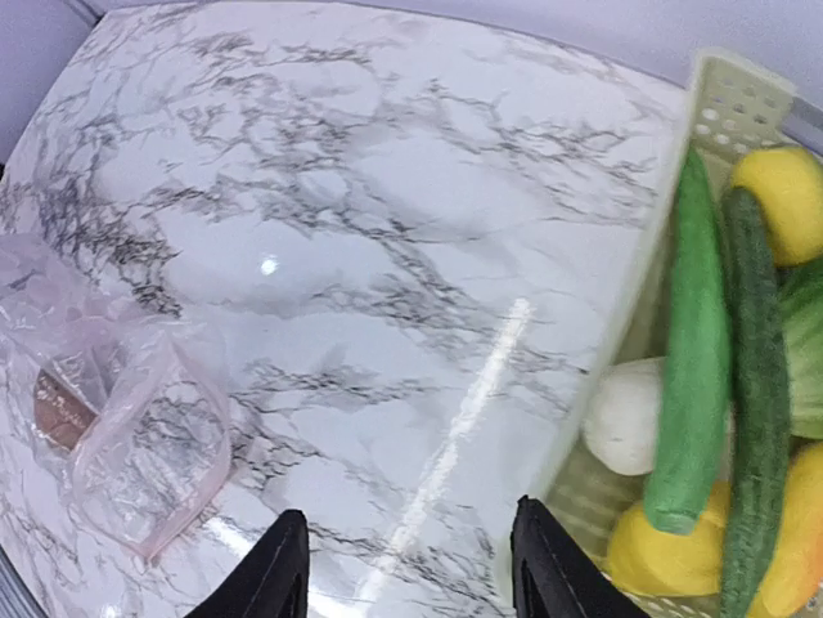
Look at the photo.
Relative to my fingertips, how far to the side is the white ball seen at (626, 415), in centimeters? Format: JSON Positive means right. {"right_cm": 9.7}
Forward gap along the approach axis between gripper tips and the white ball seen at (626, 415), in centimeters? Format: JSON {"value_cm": 7.1}
